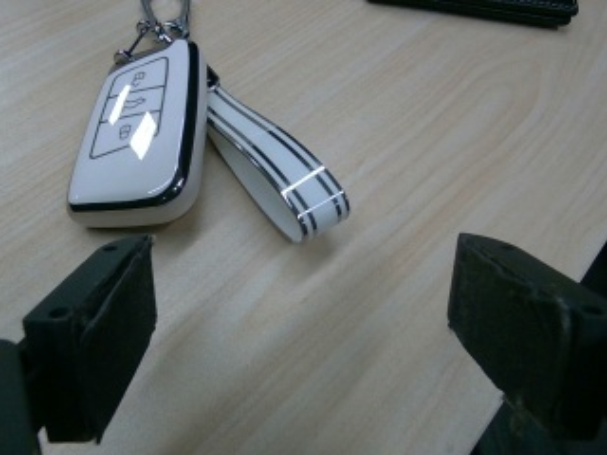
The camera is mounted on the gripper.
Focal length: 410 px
Which is the far one, the spot at 44,181 or the spot at 209,387? Reply in plain English.
Farther: the spot at 44,181
In this image, which is closer: the striped white strap at 281,165 or the spot at 344,101? Reply in plain English.
The closer one is the striped white strap at 281,165.
Is the spot at 16,285 or the spot at 167,50 the nearer one? Reply in plain English.
The spot at 16,285 is in front.
i need the depth for the white car key fob at 139,133
Reply in plain English.
About 12.0 cm from the camera.
How far from the spot at 391,209 is the striped white strap at 281,165? Reply in plain English.
Around 4.4 cm.
depth from camera for the spot at 391,209
Reply in plain English.
I'd estimate 14.5 cm.
Say the depth of the spot at 355,370. Reply in plain English.
Approximately 11.8 cm.
